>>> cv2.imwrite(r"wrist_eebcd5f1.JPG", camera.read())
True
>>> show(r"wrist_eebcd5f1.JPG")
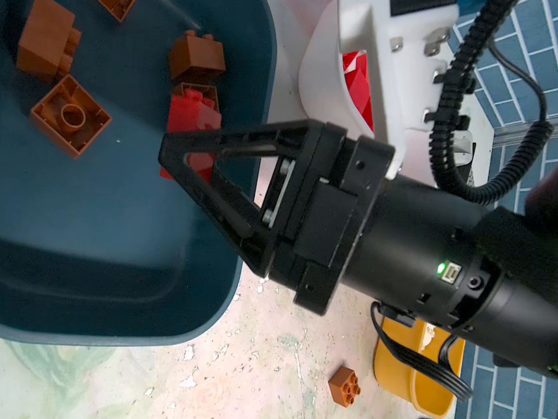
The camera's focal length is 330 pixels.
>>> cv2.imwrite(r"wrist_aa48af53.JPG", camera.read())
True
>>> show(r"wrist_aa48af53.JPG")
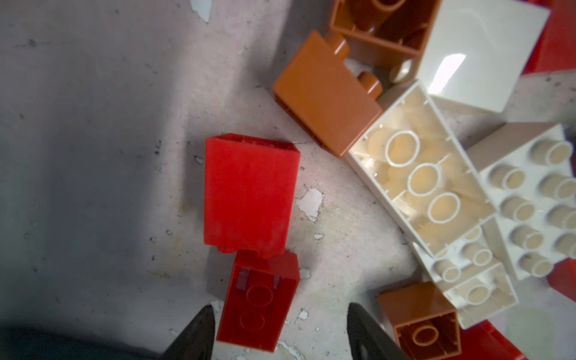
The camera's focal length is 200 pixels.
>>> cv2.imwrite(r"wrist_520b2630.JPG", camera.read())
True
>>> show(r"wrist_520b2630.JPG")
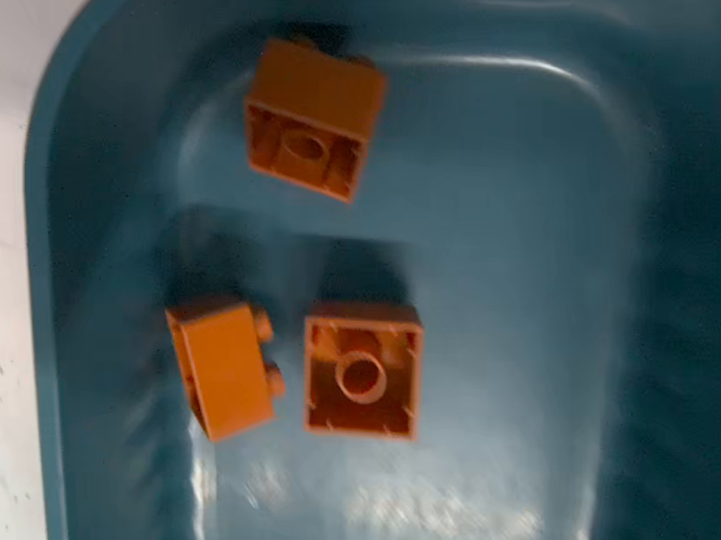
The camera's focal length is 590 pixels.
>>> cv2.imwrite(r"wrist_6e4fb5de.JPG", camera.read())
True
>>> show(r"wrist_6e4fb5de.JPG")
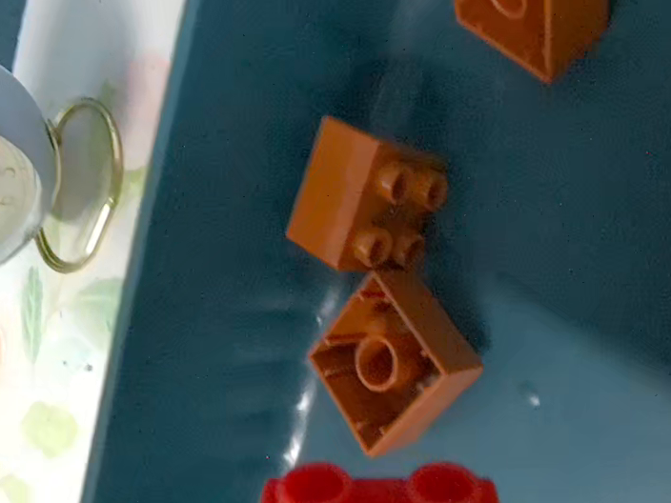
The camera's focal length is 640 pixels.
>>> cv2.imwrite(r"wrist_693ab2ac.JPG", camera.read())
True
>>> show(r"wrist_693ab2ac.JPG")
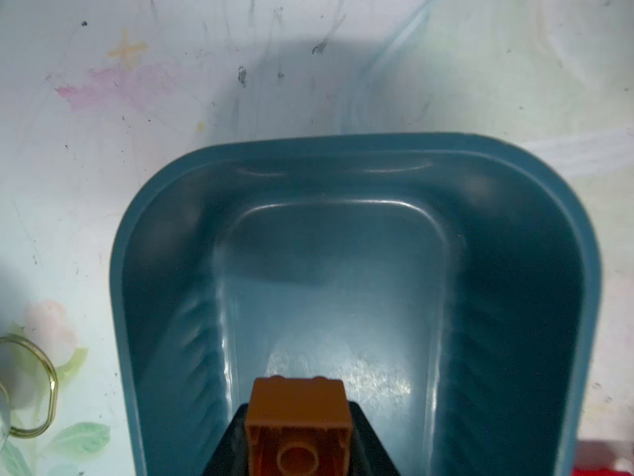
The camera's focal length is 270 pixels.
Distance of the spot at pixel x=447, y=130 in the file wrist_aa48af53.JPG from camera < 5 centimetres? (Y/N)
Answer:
N
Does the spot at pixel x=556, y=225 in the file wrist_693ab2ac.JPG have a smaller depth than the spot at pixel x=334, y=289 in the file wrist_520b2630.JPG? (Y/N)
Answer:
Y
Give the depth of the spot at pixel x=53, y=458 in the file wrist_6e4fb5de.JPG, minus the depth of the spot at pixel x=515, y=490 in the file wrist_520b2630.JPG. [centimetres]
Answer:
10.9 centimetres
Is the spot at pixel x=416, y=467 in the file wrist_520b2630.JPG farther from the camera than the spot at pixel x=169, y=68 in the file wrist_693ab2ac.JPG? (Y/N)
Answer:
Y
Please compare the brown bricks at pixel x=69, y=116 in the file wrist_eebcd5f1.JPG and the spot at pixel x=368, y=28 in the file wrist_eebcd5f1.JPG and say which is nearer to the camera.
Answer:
the spot at pixel x=368, y=28 in the file wrist_eebcd5f1.JPG
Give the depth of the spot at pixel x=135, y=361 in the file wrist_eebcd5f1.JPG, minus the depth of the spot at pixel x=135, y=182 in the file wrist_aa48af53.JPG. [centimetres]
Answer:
13.2 centimetres
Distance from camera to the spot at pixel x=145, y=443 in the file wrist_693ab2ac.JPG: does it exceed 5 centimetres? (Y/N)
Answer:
Y
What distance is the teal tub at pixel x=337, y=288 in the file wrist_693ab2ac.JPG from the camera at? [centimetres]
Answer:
15.3 centimetres
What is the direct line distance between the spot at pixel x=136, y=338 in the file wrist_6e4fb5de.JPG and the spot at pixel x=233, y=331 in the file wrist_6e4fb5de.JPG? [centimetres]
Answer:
2.8 centimetres
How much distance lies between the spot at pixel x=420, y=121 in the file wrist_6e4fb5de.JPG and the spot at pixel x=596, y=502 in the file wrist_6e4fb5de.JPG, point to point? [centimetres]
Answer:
10.1 centimetres
